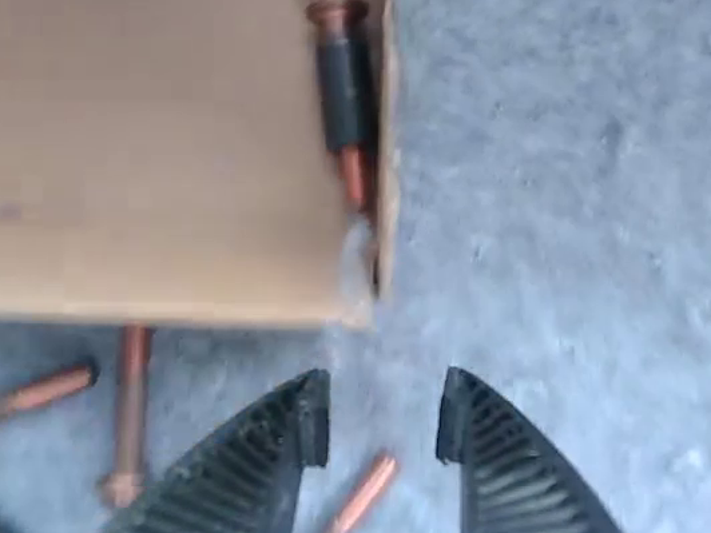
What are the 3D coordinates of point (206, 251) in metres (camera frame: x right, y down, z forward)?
(-0.048, -0.005, 0.198)

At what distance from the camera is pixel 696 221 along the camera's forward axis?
0.20 metres

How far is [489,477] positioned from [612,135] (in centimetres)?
15.2

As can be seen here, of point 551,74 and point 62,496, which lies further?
point 62,496

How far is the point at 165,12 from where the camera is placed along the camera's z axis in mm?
212

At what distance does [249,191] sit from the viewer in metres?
0.21

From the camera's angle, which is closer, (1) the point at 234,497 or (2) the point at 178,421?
(1) the point at 234,497

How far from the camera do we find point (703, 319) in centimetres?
20.4

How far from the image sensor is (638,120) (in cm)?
20.3

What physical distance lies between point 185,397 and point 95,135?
0.10 meters

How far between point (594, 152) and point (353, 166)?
0.271 feet

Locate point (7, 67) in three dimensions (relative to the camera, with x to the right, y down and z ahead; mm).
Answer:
(-122, -70, 218)

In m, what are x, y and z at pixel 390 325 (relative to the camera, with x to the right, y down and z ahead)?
(0.013, 0.021, 0.213)

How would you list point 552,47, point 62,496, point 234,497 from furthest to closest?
point 62,496
point 552,47
point 234,497

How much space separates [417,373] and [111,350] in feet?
0.36

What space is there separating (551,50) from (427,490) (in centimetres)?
16.0

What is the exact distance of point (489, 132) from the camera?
0.21 meters

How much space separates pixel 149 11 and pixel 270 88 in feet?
0.16

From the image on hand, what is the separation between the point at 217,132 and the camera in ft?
0.70

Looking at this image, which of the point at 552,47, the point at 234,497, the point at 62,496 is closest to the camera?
the point at 234,497

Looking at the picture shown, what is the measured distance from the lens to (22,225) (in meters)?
0.22

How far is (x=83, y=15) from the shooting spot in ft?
0.70

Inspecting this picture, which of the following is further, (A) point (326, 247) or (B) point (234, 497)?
(A) point (326, 247)
